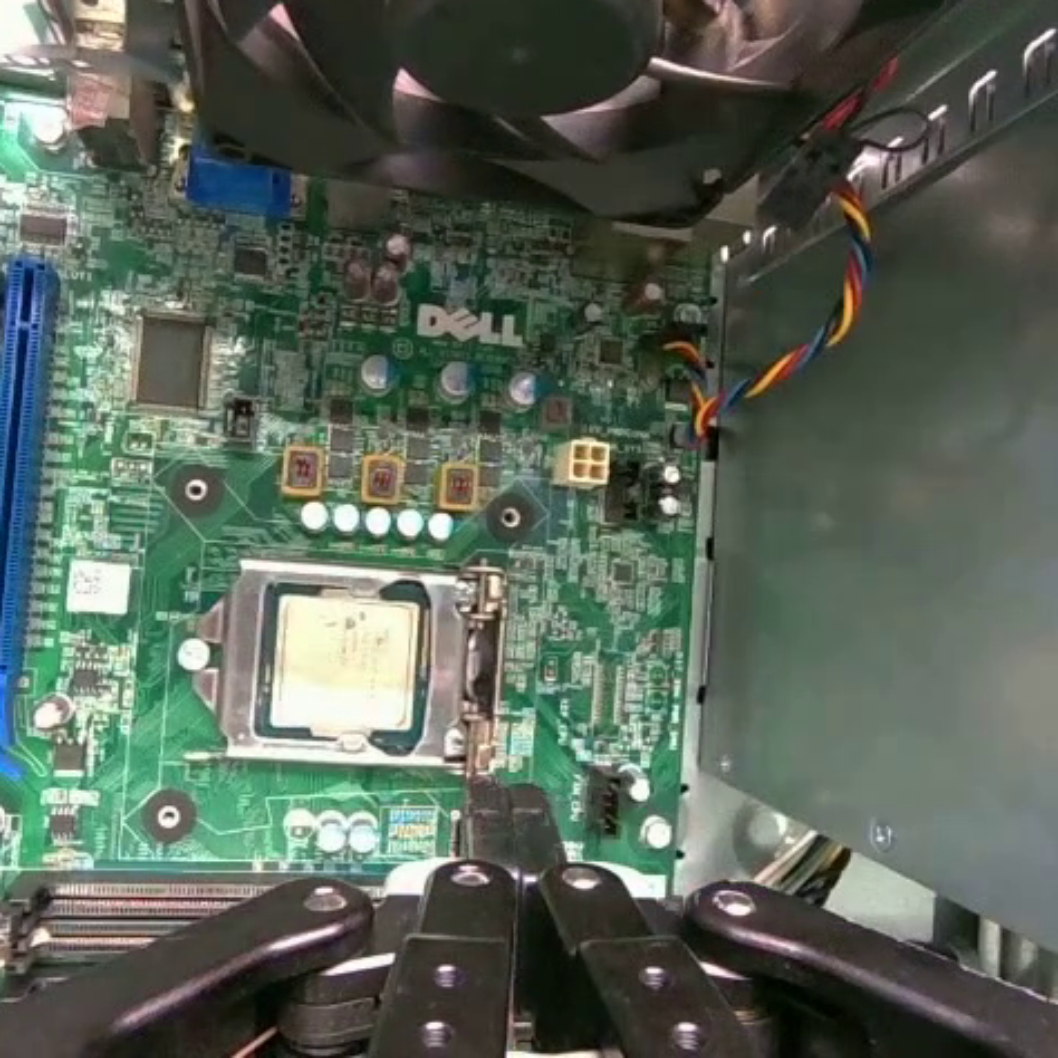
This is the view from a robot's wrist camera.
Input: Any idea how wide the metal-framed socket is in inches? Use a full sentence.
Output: Edge to edge, the metal-framed socket spans 2.3 inches.
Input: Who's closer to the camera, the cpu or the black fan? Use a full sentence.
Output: Between the cpu and the black fan, the one that comes first in depth is the black fan.
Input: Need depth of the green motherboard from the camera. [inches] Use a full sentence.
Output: The green motherboard lies at roughly 8.9 inches from the camera.
